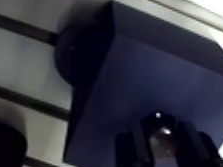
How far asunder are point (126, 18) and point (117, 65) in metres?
0.037

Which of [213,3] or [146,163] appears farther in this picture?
[213,3]

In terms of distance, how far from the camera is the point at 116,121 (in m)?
0.185

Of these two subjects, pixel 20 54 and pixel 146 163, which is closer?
pixel 146 163

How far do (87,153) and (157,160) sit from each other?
3.6cm

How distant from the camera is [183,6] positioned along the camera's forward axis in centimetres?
23.6

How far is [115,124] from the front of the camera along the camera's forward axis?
0.610ft

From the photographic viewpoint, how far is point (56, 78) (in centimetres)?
25.3

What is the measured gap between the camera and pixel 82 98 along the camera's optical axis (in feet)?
0.639

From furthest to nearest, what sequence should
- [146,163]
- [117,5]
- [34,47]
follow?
[34,47]
[117,5]
[146,163]

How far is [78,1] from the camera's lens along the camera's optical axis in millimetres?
231

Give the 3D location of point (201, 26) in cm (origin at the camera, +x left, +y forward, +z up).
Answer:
(-5.7, 23.8, 3.6)

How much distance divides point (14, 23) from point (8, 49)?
0.018m

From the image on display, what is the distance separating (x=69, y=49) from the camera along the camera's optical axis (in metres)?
0.231

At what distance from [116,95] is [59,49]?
0.068 meters

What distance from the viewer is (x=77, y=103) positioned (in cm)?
20.6

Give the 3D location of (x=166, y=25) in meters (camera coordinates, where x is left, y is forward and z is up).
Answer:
(-0.032, 0.222, 0.034)
